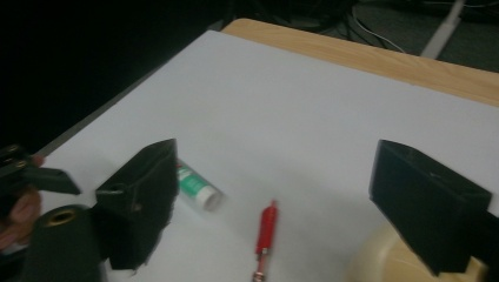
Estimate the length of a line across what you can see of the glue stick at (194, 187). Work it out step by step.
Real size ≈ 2.5 cm
Endpoints: (188, 196), (201, 178)
Size in pixels = √((201 - 188)² + (196 - 178)²) = 22 px
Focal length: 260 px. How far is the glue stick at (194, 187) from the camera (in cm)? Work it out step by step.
Distance = focal length × real size / size in pixels = 260 × 2.5 / 22 = 29.5 cm
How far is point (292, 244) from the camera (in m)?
0.26
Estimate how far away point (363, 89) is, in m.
0.37
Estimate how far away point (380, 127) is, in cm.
32.5
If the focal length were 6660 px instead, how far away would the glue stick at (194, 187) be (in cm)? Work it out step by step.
Distance = focal length × real size / size in pixels = 6660 × 2.5 / 22 = 756.8 cm
